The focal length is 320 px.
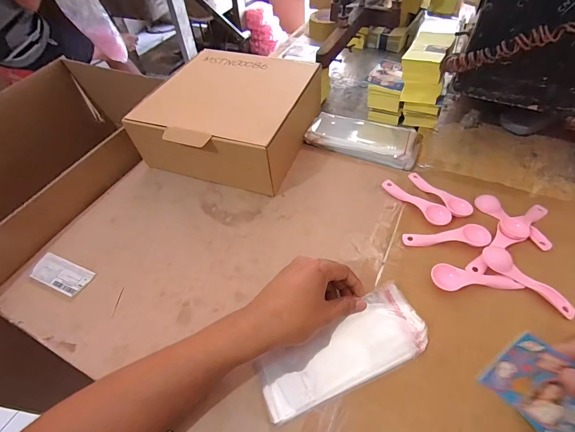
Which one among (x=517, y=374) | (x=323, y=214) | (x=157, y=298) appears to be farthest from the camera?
(x=323, y=214)

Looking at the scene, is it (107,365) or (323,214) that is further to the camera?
(323,214)

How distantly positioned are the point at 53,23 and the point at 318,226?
2.013 metres

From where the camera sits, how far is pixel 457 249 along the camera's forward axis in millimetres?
422

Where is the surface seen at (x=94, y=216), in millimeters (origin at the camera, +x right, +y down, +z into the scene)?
(-311, 0, 514)

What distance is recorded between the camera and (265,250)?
44.6 centimetres

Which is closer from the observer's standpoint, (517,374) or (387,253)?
(517,374)

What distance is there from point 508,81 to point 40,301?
2.358ft

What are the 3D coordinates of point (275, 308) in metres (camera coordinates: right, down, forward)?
(-0.012, 0.092, 0.316)

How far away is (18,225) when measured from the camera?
459 mm

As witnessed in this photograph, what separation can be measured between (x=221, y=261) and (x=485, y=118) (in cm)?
56.7

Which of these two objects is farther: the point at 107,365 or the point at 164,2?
the point at 164,2

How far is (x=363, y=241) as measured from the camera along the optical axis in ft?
1.466

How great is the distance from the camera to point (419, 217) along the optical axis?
460 millimetres

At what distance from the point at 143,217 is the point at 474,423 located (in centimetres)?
50.0

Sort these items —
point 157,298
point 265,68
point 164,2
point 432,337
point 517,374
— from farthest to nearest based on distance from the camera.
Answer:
1. point 164,2
2. point 265,68
3. point 157,298
4. point 432,337
5. point 517,374

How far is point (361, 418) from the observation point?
0.325m

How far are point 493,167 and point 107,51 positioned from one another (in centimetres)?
189.1

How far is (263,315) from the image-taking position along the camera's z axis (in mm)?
314

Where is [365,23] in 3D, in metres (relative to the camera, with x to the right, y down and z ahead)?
(0.185, -0.456, 0.732)

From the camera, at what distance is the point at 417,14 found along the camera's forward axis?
0.813 meters

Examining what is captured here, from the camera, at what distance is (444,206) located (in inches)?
18.13

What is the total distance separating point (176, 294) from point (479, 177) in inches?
19.93
